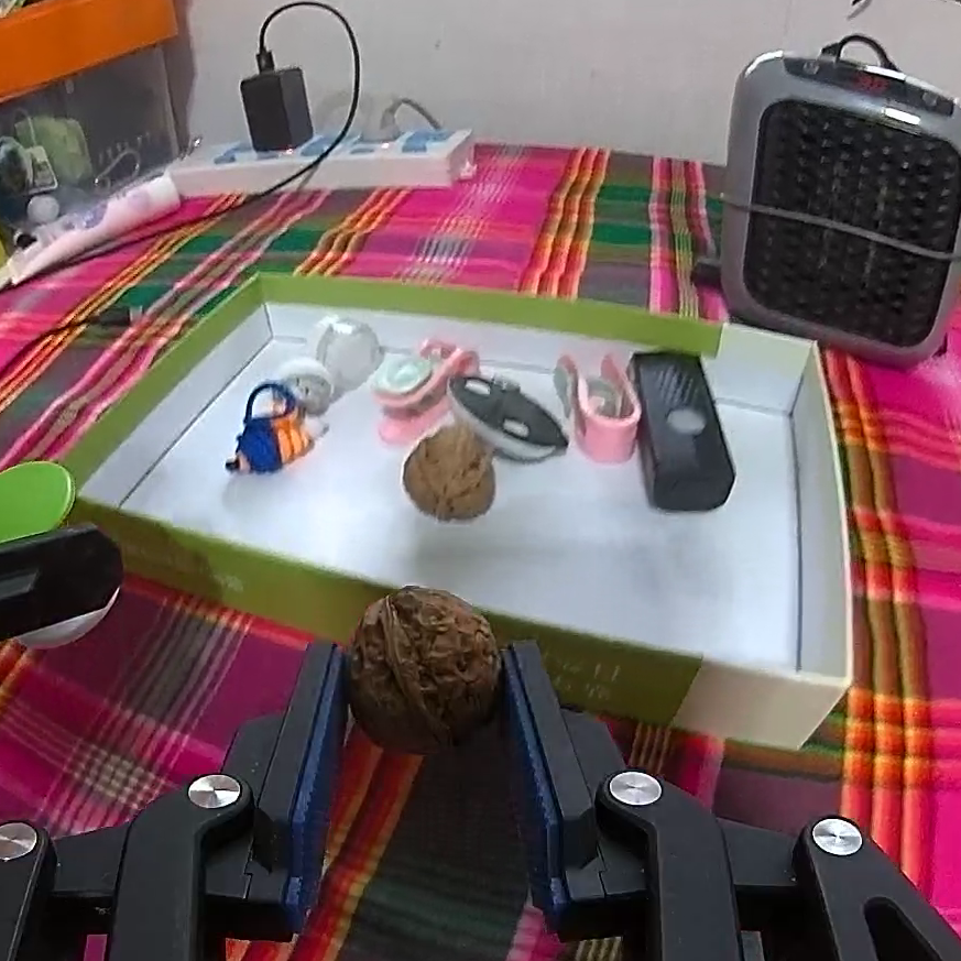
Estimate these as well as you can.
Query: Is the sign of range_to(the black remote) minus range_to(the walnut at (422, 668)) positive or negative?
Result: Positive
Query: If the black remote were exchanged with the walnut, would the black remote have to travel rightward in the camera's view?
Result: No
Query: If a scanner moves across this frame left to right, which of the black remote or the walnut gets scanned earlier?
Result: The walnut
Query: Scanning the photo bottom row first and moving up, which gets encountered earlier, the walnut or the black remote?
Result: The walnut
